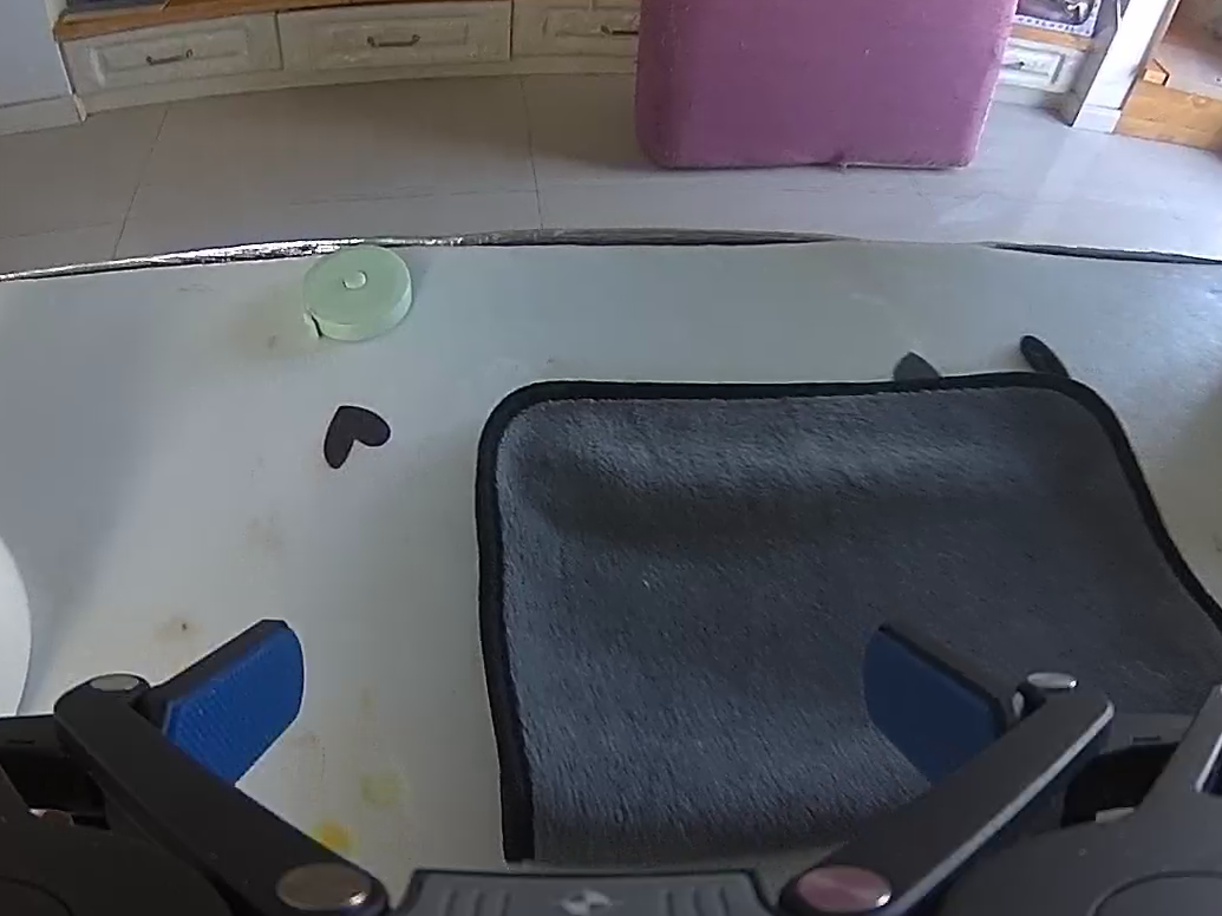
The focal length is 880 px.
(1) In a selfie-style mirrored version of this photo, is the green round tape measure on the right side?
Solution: yes
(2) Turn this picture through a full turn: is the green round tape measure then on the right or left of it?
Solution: left
